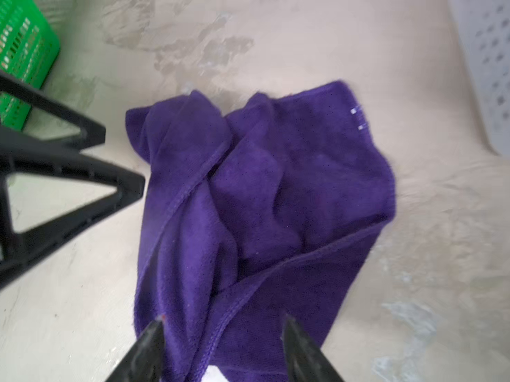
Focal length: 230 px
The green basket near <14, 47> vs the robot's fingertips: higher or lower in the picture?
Higher
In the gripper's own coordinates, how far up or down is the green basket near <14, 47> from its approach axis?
12.1 cm up
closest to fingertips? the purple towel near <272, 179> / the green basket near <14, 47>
The purple towel
